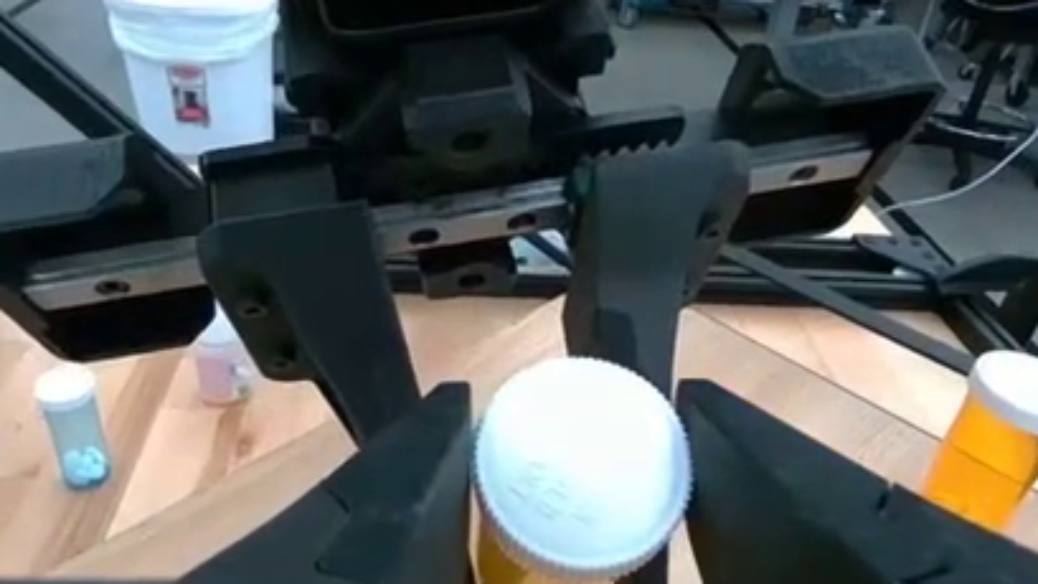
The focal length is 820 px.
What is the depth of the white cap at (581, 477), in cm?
9.8
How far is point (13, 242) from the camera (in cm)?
14.4
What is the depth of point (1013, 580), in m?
0.057
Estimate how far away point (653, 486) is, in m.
0.097
